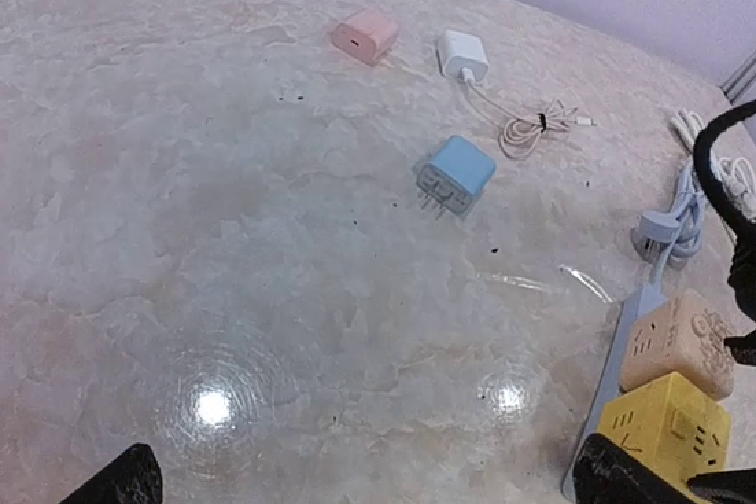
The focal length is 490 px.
**Would the yellow socket block at (668, 423) appear on the right or left if this photo were shown unmirrored?
a. right
b. left**
a

**If the photo were cut vertically halfway between the pink charger and the yellow socket block at (668, 423), would the yellow socket block at (668, 423) be on the left or right piece?
a. right
b. left**
a

**If the two objects were slid sideways until they lined up along the camera's line of sight, which would be blocked from view, the yellow socket block at (668, 423) or the pink charger?
a. the yellow socket block
b. the pink charger**
b

**To focus on the yellow socket block at (668, 423) instead of the pink charger, should a photographer set the lens nearer or farther?
a. nearer
b. farther**
a

